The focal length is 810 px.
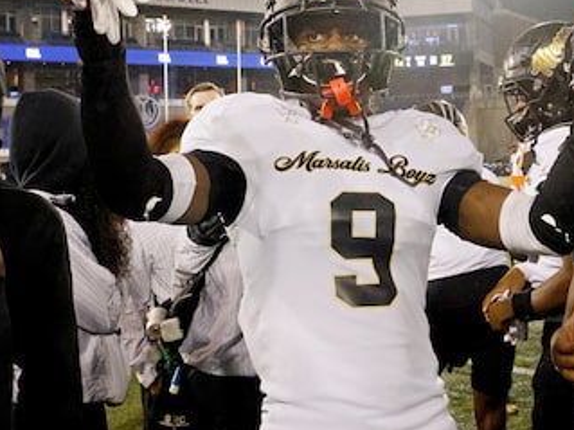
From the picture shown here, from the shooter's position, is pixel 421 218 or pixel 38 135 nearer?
pixel 421 218

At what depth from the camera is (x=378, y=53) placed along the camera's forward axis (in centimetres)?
315

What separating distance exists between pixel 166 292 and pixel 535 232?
2.61 m

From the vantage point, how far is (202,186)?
105 inches

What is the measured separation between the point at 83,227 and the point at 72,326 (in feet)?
5.64

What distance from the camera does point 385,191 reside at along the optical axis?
2.80 meters

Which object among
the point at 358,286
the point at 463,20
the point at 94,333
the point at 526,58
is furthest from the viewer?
the point at 463,20

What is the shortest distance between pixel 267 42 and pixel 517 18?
70.9m

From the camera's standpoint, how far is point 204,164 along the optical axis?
272 cm

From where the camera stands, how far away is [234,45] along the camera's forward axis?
4513 centimetres

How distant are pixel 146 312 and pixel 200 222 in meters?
2.28

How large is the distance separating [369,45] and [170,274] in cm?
212

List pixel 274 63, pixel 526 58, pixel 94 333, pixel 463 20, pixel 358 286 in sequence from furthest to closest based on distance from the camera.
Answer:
1. pixel 463 20
2. pixel 526 58
3. pixel 94 333
4. pixel 274 63
5. pixel 358 286

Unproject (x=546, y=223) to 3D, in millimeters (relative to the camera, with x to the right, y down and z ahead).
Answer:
(833, 27, 2563)

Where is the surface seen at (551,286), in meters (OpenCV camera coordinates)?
(1.23, 0.33, 3.73)

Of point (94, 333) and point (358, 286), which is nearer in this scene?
point (358, 286)

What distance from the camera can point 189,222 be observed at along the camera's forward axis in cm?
268

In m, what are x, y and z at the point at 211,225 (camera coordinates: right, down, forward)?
(-0.29, 0.03, 3.21)

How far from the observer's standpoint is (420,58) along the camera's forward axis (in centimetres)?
5787

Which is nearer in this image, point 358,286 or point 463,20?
point 358,286

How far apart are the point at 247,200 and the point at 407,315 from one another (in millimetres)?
665

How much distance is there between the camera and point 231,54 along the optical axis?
4498 centimetres

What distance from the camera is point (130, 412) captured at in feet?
25.9
